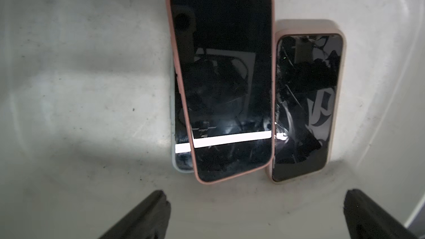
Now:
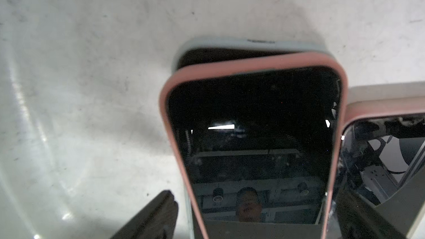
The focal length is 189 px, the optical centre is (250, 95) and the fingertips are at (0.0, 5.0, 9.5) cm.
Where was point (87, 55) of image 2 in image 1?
out of view
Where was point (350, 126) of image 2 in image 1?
[281, 40]
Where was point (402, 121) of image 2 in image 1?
[308, 38]
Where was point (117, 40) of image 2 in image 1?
out of view
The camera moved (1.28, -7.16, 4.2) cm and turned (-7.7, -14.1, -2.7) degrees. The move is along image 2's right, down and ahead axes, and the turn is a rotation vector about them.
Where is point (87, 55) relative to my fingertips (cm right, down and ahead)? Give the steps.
Same point in image 1: out of view, so can't triangulate
Depth by eye ≈ 7.9 cm
Right of the camera = (x − centre x) × depth / focal length = (87 − 250) × 7.9 / 189 = -6.8 cm
Down from the camera = (y − centre y) × depth / focal length = (55 − 95) × 7.9 / 189 = -1.7 cm
Offset = (right, down, depth) − fingertips = (-6.8, -1.7, 7.9) − (0.0, 5.0, 9.5) = (-6.8, -6.7, -1.6) cm
Would the fingertips close on that exact spot? no
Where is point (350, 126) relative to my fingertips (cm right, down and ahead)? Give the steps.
Same point in image 1: (281, 40)
Lens distortion: small
Corrected for the turn = (281, 40) rotated by (7.7, 14.1, 2.7) degrees = (339, 8)
Parallax in y = 8 − 126 = -118 px
Pixels from centre = 8 − 95 = -87 px
Depth = (focal length × move down − pixels from centre × move ahead) / parallax = (189 × (-7.16) − (-87) × 4.2) / (-118) = (-1353.24 − (-365.4)) / (-118) = -987.84 / (-118) = 8.4 cm
Right of the camera = (x − centre x) × depth / focal length = (350 − 250) × 8.4 / 189 = 4.4 cm
Down from the camera = (y − centre y) × depth / focal length = (126 − 95) × 8.4 / 189 = 1.4 cm
Offset = (right, down, depth) − fingertips = (4.4, 1.4, 8.4) − (0.0, 5.0, 9.5) = (4.4, -3.6, -1.1) cm
Would the fingertips close on that exact spot? no
